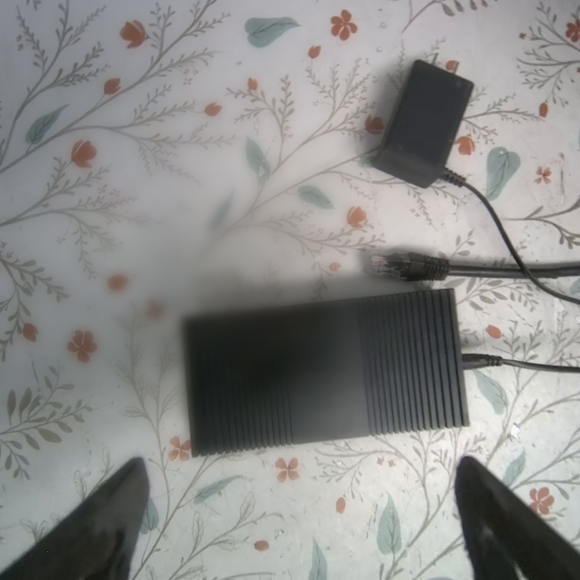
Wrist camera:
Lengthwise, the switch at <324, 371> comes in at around 14 cm.
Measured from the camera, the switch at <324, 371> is 17 cm away.
